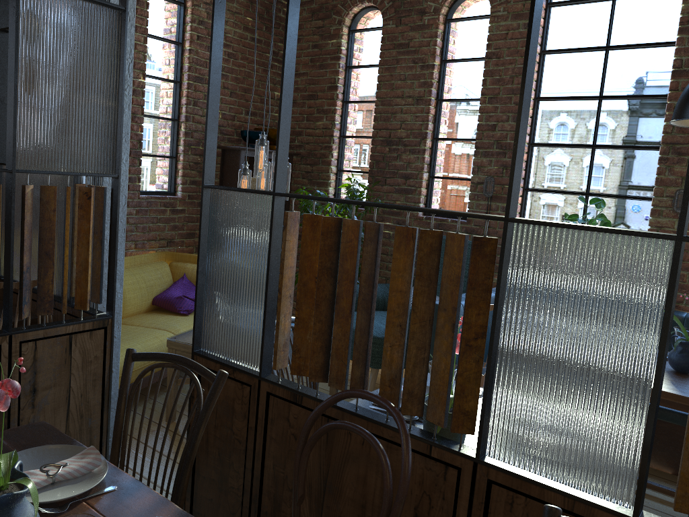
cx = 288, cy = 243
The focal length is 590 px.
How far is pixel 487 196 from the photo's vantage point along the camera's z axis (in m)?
4.44

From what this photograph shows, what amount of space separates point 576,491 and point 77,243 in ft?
6.27

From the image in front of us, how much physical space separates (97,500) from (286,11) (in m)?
1.41

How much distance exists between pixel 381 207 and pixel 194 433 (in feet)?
2.70

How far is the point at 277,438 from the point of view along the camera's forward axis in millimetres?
1889

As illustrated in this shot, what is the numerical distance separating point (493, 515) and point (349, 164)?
421cm

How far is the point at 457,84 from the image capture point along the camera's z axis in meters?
4.74

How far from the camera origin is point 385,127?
5009 mm

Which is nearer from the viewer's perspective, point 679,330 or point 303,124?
point 679,330

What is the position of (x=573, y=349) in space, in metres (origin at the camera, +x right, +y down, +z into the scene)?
(0.64, 0.24, 1.33)

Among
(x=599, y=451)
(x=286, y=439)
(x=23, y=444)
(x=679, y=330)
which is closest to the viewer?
(x=599, y=451)

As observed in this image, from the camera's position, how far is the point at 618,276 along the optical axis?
4.16 feet

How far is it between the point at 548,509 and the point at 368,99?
178 inches

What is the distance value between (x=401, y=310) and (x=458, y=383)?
236mm

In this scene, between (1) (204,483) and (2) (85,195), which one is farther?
(2) (85,195)

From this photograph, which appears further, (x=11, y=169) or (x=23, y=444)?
(x=11, y=169)

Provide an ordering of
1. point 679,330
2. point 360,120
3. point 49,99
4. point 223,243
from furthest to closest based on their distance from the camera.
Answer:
1. point 360,120
2. point 679,330
3. point 49,99
4. point 223,243

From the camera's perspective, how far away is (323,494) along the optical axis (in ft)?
5.84

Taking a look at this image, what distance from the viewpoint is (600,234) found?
1.29 metres

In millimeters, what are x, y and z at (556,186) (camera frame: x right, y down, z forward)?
(1999, -426, 4426)

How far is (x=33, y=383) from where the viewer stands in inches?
89.8

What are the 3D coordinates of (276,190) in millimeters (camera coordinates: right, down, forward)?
(-38, -163, 1844)

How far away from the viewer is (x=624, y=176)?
4.14 metres
